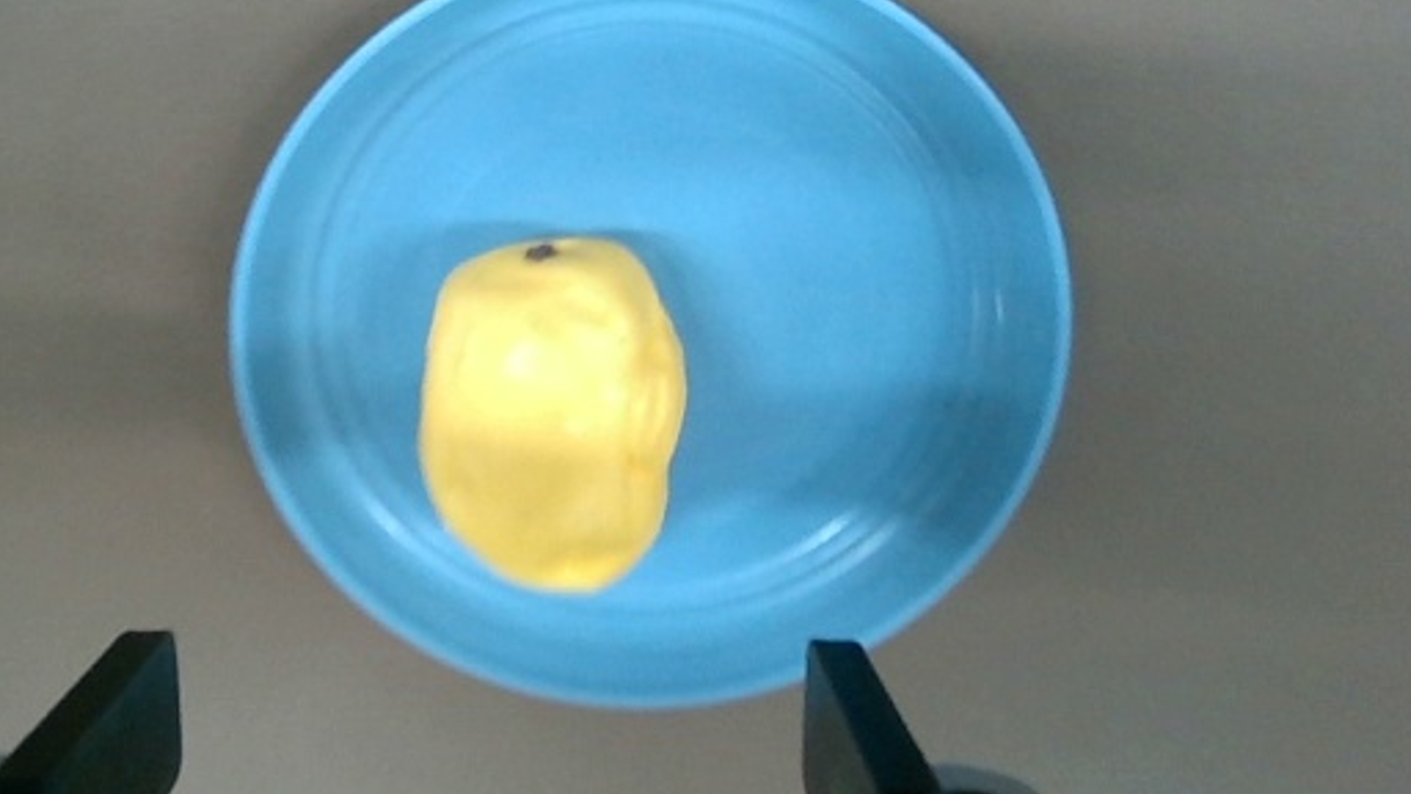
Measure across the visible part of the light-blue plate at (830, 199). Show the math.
Actual size ≈ 19.8 cm
Opposite edges: (232, 321), (1070, 321)
Size in the image = 1070 − 232 = 838 px
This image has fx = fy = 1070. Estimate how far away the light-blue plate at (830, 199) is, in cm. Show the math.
Distance = focal length × actual size ÷ size in the image = 1070 × 19.8 ÷ 838 = 25.3 cm
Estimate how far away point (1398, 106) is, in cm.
25.3
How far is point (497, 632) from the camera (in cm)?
29.1
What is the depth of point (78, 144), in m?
0.264
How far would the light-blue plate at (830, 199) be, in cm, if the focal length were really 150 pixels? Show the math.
Distance = focal length × actual size ÷ size in the image = 150 × 19.8 ÷ 838 = 3.5 cm
